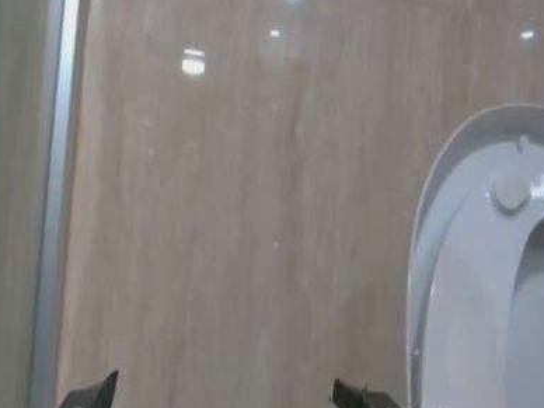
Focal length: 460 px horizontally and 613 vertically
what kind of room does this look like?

a bathroom with glossy tiled walls

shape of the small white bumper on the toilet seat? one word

round

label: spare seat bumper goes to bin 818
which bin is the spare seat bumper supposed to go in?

The spare seat bumper goes in bin 818.

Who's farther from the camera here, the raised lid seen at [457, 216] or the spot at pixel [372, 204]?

the spot at pixel [372, 204]

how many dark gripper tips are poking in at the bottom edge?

There are two dark gripper tips at the bottom edge.

